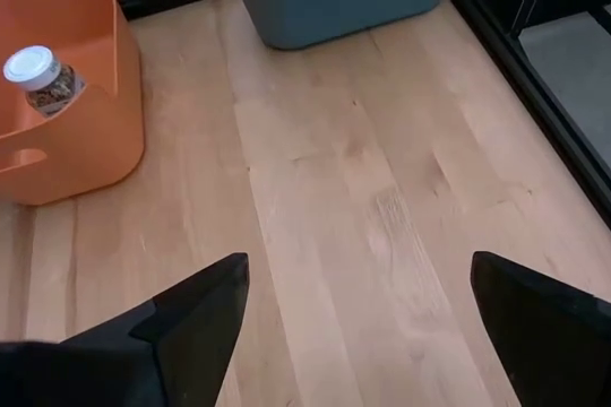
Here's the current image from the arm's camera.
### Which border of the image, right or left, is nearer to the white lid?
left

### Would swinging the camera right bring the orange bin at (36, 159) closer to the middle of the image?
no

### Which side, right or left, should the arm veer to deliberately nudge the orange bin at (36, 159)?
left

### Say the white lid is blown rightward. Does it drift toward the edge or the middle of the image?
the middle

